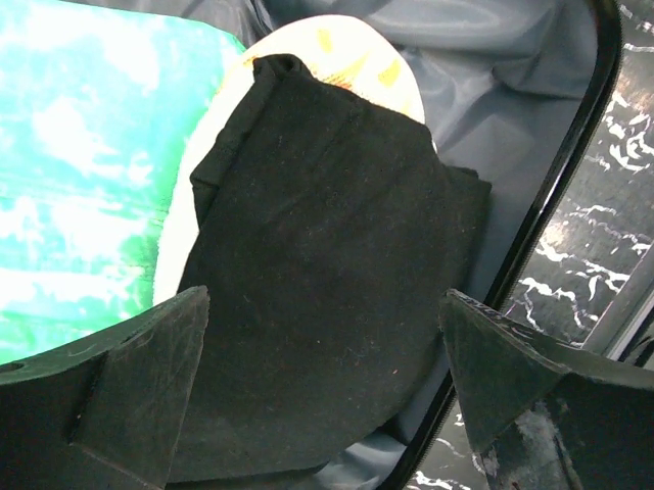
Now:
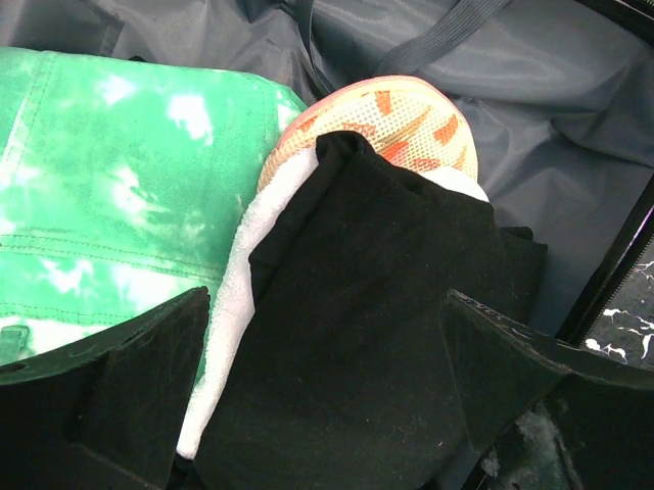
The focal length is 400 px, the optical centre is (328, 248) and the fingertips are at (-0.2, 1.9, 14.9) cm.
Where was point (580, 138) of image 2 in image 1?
[518, 83]
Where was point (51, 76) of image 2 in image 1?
out of view
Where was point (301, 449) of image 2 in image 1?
[253, 371]
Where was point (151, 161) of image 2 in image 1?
[94, 102]
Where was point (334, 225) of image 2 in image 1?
[271, 138]
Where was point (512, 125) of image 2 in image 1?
[456, 75]
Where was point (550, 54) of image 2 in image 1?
out of view
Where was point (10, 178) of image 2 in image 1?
out of view
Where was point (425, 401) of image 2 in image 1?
[375, 323]
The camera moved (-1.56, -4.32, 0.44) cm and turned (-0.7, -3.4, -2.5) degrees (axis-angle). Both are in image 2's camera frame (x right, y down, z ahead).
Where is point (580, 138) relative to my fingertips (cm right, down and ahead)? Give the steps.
In image 1: (518, 83)
Lens distortion: small
With the camera's turn undone = (518, 83) rotated by (0.7, 3.4, 2.5) degrees = (557, 81)
Shift in y = 81 - 138 = -57 px
Pixels from centre = 81 - 248 = -167 px
Depth = (focal length * move down - pixels from centre * move ahead) / shift = (400 * (-4.32) - (-167) * 0.44) / (-57) = (-1728 - (-73.48)) / (-57) = -1654.52 / (-57) = 29.0 cm
Right of the camera ~ 18.5 cm
Down from the camera ~ -8.2 cm
From the fingertips = (right, down, depth) - fingertips = (18.5, -8.2, 29.0) - (-0.2, 1.9, 14.9) = (18.7, -10.1, 14.1) cm
Would the fingertips close on that exact spot? no
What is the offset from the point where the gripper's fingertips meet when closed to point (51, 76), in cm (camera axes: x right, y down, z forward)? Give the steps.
In image 1: out of view, so can't triangulate
Depth by eye ~ 22.5 cm
Right of the camera ~ -15.8 cm
Down from the camera ~ -9.9 cm
From the fingertips = (right, down, depth) - fingertips = (-15.8, -9.9, 22.5) - (-0.2, 1.9, 14.9) = (-15.6, -11.8, 7.6) cm
Would the fingertips close on that exact spot? no
